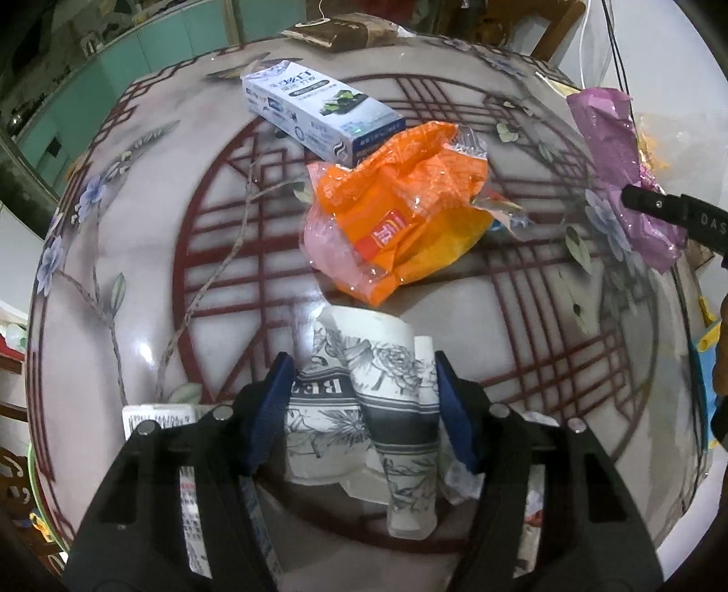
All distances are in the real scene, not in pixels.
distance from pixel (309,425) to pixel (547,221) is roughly 21.4cm
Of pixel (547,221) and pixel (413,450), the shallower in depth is pixel (413,450).
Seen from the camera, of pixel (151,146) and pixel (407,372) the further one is pixel (151,146).
